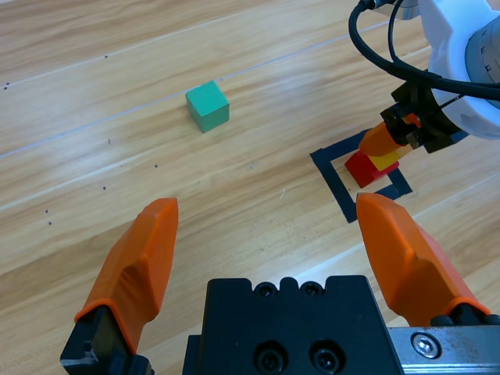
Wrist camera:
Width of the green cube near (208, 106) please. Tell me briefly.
It's about 0.052 meters across.
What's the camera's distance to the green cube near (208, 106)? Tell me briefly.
Roughly 0.375 meters from the viewpoint.
